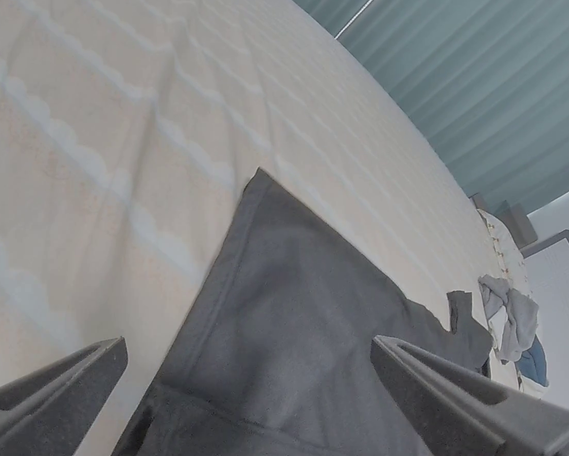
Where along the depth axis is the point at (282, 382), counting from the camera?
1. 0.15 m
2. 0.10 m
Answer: 1.
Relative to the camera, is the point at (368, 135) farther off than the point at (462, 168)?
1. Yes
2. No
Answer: 2.
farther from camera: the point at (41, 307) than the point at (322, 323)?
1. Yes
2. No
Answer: 2.
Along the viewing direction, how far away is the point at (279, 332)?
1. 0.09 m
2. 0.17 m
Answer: 2.
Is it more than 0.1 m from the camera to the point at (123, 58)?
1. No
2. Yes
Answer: 2.
